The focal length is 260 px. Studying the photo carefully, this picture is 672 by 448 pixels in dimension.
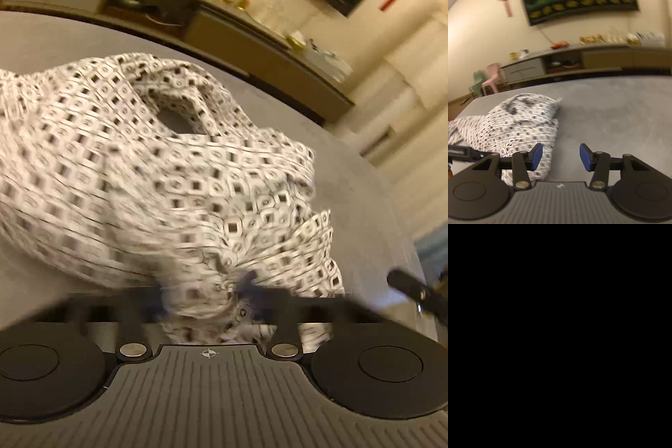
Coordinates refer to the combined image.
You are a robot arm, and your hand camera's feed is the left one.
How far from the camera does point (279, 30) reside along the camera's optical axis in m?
1.228

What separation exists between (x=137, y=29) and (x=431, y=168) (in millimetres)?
2067

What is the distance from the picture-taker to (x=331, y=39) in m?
1.352

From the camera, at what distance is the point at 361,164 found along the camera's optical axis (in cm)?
62.1

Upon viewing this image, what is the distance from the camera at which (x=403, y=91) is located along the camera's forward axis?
127.1 centimetres

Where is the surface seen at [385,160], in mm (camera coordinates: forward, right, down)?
(1728, 1302, -495)

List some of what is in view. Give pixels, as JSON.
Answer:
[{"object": "patterned garment", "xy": [124, 179]}]

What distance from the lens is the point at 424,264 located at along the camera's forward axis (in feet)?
4.561

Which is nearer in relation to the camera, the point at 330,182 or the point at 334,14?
the point at 330,182

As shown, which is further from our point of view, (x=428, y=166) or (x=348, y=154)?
(x=428, y=166)

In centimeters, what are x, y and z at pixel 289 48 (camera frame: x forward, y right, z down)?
(121.2, 39.5, -101.8)

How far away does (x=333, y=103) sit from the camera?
147.2 centimetres

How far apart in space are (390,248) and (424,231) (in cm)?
140.5

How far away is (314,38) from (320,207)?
165.9 cm

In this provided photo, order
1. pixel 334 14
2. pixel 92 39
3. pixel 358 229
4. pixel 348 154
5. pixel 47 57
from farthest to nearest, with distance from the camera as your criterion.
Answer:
pixel 334 14
pixel 348 154
pixel 358 229
pixel 92 39
pixel 47 57

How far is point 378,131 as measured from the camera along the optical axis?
5.216ft

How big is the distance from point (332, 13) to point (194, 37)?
990 millimetres

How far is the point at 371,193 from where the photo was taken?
551 millimetres
